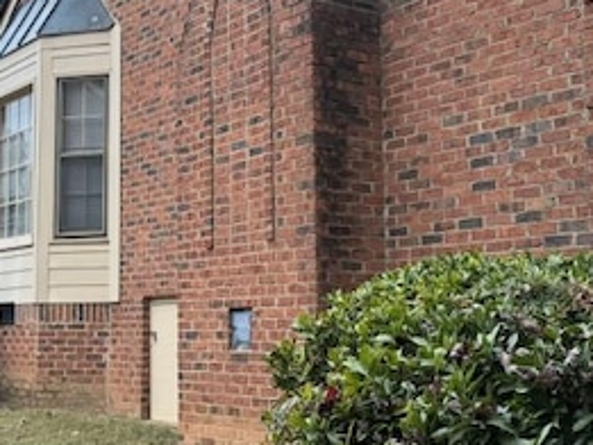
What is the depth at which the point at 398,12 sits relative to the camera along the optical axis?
269 inches

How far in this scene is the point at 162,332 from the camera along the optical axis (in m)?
8.58

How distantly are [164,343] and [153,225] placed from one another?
1.07 metres

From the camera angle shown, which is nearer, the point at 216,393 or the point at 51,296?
the point at 216,393

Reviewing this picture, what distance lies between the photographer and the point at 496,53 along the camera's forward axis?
20.2 feet

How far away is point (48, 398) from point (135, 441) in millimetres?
2498

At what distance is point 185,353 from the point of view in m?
7.58

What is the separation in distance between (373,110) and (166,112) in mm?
2342

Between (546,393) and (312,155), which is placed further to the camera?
(312,155)

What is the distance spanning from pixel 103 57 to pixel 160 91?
4.33 feet

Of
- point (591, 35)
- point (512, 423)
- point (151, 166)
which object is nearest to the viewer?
point (512, 423)

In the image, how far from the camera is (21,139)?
10564mm

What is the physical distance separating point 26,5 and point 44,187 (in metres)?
2.77

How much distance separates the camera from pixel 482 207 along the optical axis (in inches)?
243

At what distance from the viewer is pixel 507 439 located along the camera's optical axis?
9.14ft

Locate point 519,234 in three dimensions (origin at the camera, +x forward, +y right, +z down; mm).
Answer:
(5921, 1361, 73)

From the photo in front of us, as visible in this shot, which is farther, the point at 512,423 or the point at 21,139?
the point at 21,139

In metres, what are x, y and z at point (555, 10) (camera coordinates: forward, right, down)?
(5.82, 1.57, -1.29)

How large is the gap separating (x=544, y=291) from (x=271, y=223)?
12.0 feet

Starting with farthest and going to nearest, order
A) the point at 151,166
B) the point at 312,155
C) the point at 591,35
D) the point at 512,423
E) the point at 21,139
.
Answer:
the point at 21,139 → the point at 151,166 → the point at 312,155 → the point at 591,35 → the point at 512,423

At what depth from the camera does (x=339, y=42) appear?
6766mm

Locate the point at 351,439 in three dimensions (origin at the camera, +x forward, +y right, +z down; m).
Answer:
(3.20, 0.18, 0.72)

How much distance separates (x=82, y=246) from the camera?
9.56m
